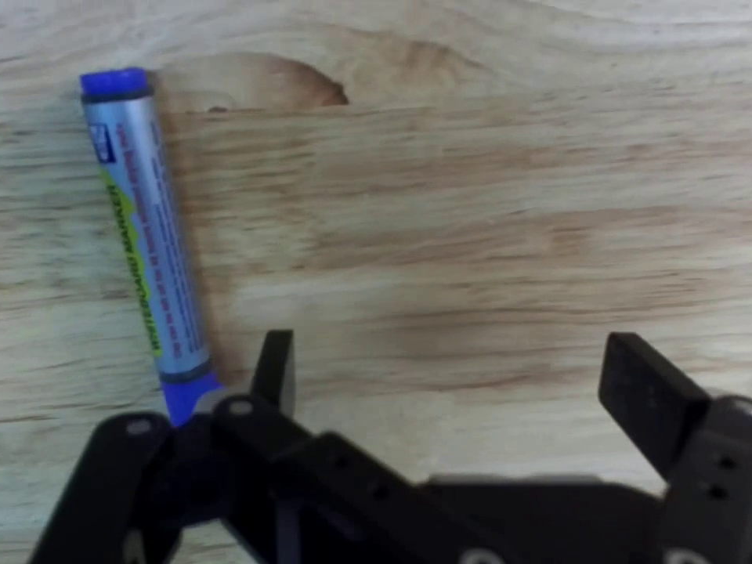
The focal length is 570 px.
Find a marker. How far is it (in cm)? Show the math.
Position in the image: (148, 242)
Endpoints: (124, 250), (182, 237)
Size in pixels = √((182 - 124)² + (250 - 237)²) = 59 px
Real size ≈ 1.6 cm
Depth = focal length × real size / size in pixels = 570 × 1.6 / 59 = 15.5 cm
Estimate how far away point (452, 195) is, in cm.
18.1
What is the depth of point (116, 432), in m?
0.105
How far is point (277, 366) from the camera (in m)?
0.133
